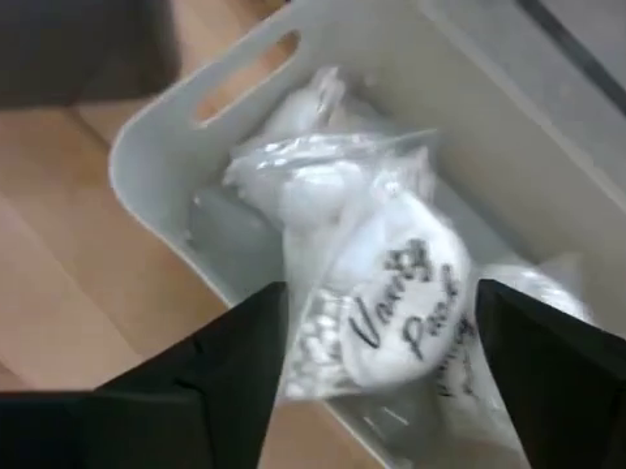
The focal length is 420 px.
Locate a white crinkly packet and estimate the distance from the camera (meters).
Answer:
[380,306], 0.152 meters

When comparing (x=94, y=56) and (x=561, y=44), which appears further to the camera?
(x=561, y=44)

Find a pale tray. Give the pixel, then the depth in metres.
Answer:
(185, 145), 0.174 metres

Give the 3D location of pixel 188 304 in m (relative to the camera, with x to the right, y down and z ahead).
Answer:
(-0.060, 0.034, 0.214)

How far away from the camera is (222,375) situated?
0.066m

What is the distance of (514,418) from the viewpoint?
85 millimetres

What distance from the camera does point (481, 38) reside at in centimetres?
126.6

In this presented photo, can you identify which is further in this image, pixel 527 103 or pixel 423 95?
pixel 423 95

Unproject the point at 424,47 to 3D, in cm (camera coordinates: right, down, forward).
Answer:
(4.8, -8.0, 17.7)

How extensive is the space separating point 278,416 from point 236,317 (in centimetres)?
14.0

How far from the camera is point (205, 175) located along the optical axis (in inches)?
8.11

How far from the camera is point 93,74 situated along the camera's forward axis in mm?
205

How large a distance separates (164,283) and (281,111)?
0.330 feet

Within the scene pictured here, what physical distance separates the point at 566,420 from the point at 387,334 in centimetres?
8.8

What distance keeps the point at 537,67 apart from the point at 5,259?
1.454 m

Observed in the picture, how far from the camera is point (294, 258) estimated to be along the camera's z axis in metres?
0.176

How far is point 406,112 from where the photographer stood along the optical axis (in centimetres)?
21.1

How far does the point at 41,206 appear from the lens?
0.714ft

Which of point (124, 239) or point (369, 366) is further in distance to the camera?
point (124, 239)
